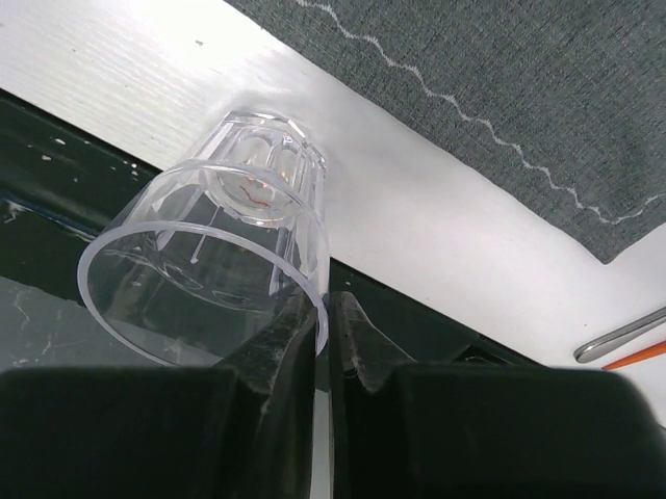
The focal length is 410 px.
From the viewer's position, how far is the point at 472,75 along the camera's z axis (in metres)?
0.182

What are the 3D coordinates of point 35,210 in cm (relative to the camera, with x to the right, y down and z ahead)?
(-17.0, -2.1, 23.3)

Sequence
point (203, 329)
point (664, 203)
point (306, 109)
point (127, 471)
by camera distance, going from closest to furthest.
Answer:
point (127, 471) < point (203, 329) < point (306, 109) < point (664, 203)

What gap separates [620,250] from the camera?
244 millimetres

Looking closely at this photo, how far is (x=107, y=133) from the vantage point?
8.03 inches

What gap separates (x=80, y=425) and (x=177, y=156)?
0.661 ft

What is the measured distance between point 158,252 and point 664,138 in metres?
0.241

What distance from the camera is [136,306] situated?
0.154 meters

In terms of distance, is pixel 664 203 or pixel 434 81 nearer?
pixel 434 81

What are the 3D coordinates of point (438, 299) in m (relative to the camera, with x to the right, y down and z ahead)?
(0.074, 0.037, 0.279)

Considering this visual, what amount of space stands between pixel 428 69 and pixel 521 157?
7.0 cm

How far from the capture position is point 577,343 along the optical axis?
1.011 feet

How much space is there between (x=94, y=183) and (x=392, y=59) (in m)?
0.171

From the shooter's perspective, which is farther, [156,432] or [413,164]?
[413,164]

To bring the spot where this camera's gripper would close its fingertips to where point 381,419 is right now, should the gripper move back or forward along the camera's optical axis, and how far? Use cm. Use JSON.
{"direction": "back", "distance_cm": 11.4}

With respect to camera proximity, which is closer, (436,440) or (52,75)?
(436,440)

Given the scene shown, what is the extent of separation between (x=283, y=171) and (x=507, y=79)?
108 mm

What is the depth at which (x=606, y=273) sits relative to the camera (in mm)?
260

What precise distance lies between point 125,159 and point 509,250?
22.6cm

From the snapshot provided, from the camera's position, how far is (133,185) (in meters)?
0.224

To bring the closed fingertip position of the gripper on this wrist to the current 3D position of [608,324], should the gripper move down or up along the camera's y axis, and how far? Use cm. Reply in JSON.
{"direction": "down", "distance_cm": 3.8}

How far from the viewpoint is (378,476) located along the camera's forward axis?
3.7 cm

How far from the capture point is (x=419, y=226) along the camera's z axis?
0.238 meters

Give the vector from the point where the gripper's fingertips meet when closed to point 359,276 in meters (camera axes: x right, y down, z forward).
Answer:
(0.022, 0.001, 0.116)

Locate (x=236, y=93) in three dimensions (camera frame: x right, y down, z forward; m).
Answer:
(-0.044, -0.071, 0.190)

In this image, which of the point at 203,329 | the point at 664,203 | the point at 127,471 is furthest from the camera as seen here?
the point at 664,203

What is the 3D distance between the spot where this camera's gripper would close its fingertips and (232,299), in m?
0.049
